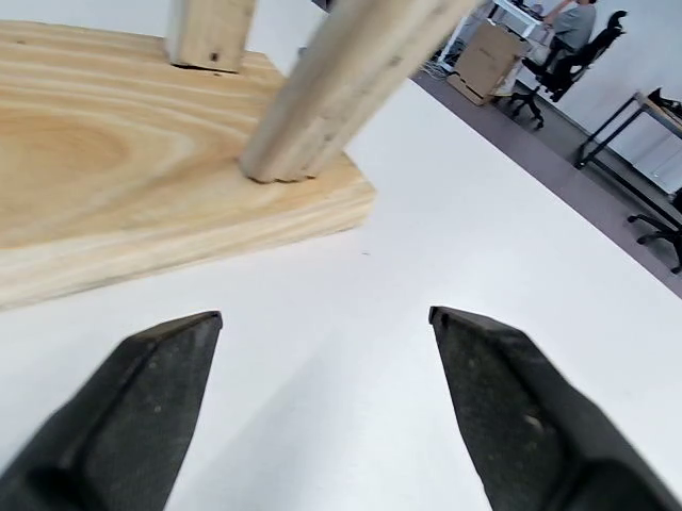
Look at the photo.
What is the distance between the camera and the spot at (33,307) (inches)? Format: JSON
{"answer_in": 4.4}

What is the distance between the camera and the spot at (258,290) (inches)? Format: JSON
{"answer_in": 5.8}

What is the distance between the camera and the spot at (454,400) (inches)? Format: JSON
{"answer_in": 3.5}

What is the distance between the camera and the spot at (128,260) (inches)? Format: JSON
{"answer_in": 4.9}

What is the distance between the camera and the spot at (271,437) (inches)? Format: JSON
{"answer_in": 4.5}

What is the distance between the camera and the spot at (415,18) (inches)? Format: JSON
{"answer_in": 4.3}

